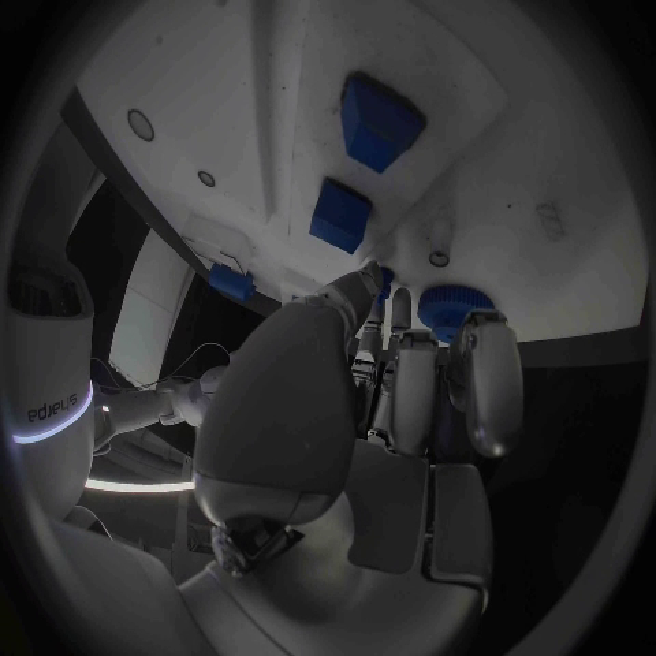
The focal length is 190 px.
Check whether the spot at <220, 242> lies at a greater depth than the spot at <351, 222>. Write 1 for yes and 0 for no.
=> 1
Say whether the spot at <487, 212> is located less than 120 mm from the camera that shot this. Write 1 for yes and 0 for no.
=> 1
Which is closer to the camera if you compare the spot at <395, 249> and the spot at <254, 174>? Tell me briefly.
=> The spot at <254, 174>, I think.
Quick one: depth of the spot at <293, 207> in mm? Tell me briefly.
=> It's 92 mm away.
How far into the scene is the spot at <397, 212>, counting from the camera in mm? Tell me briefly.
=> 72 mm or so.
